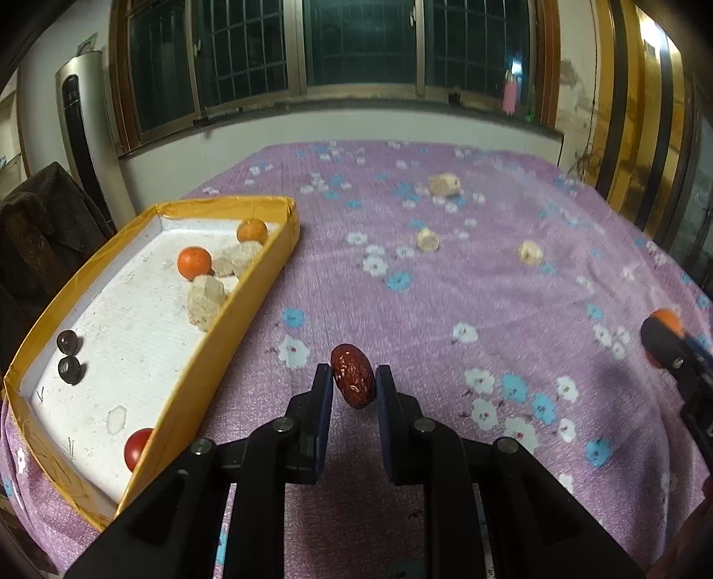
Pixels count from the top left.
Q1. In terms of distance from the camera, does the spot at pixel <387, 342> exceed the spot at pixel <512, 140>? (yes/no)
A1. No

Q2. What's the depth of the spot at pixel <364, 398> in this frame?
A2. About 4.4 inches

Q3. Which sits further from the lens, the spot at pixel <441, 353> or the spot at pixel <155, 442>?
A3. The spot at pixel <441, 353>

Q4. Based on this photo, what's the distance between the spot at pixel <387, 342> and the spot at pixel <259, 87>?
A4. About 65.6 inches

